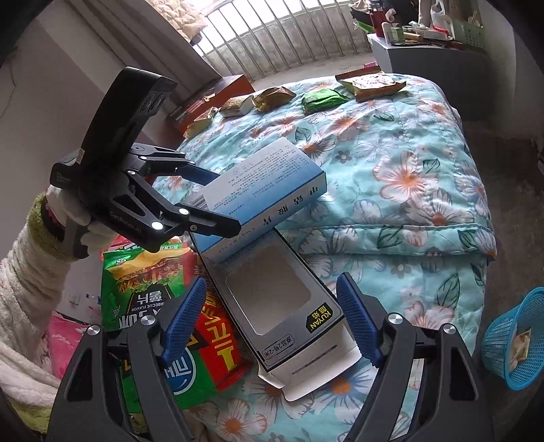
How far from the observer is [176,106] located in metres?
1.200

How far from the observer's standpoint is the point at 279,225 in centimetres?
21.6

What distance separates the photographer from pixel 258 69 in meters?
1.833

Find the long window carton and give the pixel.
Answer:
[289, 313]

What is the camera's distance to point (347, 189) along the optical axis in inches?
7.70

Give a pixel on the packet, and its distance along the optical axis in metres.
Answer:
(218, 347), 0.149 metres

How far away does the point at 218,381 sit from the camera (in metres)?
0.135

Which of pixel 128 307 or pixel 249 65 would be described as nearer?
pixel 128 307

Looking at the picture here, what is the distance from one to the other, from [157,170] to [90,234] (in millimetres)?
94

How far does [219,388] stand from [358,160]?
0.858 ft

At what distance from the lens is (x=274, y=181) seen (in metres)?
0.183

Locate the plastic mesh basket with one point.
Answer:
[517, 347]

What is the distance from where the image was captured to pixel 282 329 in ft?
0.471

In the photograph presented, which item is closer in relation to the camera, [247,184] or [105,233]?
[105,233]

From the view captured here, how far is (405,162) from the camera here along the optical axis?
17.5 centimetres

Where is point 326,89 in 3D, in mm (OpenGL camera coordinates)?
(96, 229, -292)

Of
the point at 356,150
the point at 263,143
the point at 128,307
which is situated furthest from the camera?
the point at 263,143

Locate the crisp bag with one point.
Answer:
(143, 286)

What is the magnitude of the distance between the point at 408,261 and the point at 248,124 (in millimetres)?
326

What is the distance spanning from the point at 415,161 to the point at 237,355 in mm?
250

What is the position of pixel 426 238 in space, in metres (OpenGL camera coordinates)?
(0.130, -0.012, -0.139)
